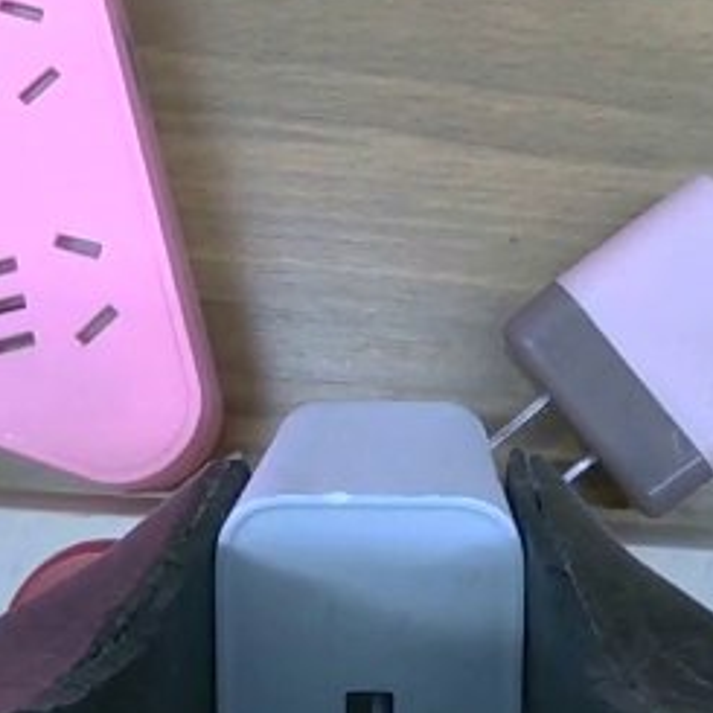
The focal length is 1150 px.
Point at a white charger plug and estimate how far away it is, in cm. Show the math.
Position in the image: (368, 557)
Endpoints: (219, 694), (519, 694)
Apparent size = 519 − 219 = 300 px
True size ≈ 3.0 cm
Depth = focal length × true size / apparent size = 1150 × 3.0 / 300 = 11.5 cm
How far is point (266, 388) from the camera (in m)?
0.216
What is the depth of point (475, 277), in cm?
21.5
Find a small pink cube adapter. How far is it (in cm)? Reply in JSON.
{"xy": [685, 333], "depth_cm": 18.6}
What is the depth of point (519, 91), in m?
0.217
